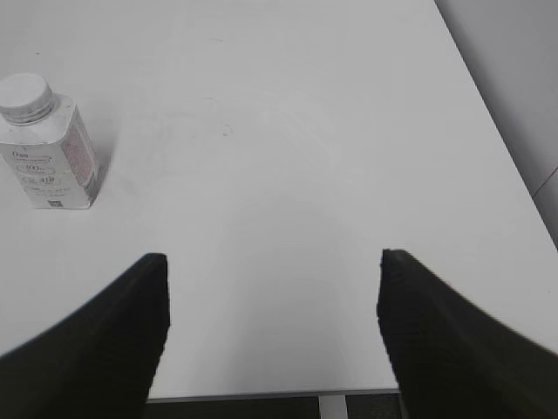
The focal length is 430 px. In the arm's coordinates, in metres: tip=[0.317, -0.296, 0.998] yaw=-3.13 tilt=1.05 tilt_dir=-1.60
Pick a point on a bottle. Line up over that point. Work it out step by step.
Bottle: at (51, 153)
Spot straight below the gripper: (254, 417)
Error right in the picture ≈ -0.164 m
Error up in the picture ≈ 0.180 m
Picture right, in the arm's axes = (cos(yaw), sin(yaw)) = (cos(-3.13), sin(-3.13)) = (-1.000, -0.012)
Picture up, in the arm's axes = (-sin(yaw), cos(yaw)) = (0.012, -1.000)
Move = error right * picture right + error up * picture up = -0.164 * (-1.000, -0.012) + 0.180 * (0.012, -1.000) = (0.166, -0.178) m
New position = tip + move = (0.317, -0.296) + (0.166, -0.178) = (0.483, -0.474) m
Distance to move = sqrt(0.166^2 + (-0.178)^2) = 0.243 m
Lined up already (within 0.02 m)? 0.243 >= 0.02, so no
